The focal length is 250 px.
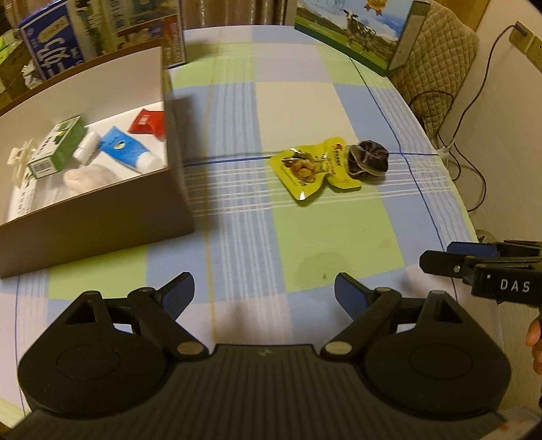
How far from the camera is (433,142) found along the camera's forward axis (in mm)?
826

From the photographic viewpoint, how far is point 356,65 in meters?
0.46

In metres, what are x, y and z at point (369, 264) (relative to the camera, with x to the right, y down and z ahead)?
(0.118, 0.057, 0.265)

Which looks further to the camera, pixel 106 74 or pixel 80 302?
pixel 106 74

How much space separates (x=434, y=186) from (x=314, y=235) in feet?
0.73

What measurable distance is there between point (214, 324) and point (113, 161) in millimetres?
255

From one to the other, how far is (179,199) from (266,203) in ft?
0.38

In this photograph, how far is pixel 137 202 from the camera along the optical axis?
187mm

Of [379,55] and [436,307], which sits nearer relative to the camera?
[436,307]

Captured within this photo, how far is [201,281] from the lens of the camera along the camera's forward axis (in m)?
0.25

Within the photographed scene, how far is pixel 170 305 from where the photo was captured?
0.346ft

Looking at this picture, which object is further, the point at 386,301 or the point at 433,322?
the point at 386,301

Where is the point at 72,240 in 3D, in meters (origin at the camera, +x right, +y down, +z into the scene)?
(-0.191, 0.026, 0.197)

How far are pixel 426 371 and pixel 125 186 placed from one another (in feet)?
0.64

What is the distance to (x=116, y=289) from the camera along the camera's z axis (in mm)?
232

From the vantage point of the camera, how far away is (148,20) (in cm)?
29.7

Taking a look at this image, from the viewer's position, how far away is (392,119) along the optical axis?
38.3 centimetres

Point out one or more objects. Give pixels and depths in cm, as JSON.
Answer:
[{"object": "brown box", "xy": [101, 216], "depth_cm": 18.3}, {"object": "yellow snack pouch", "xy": [313, 166], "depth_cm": 29.9}, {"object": "dark scrunchie", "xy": [369, 158], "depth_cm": 29.0}, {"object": "blue tube", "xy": [126, 152], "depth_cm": 29.5}, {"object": "red packet", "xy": [147, 121], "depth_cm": 31.1}, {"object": "green carton", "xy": [57, 146], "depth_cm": 24.8}]
